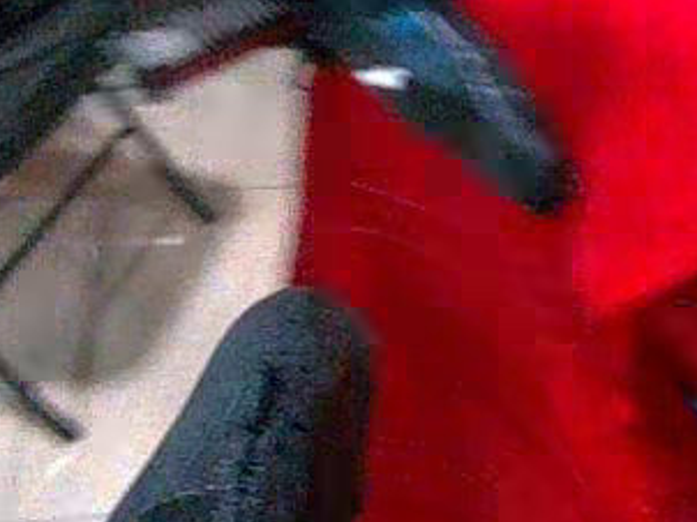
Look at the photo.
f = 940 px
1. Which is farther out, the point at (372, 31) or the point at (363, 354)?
point at (372, 31)
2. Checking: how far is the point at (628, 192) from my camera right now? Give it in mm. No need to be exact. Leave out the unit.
162
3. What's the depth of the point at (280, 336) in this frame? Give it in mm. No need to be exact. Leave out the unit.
84
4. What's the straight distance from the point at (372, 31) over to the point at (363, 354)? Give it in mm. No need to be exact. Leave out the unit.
103
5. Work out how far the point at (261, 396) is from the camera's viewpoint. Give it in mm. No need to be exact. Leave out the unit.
76
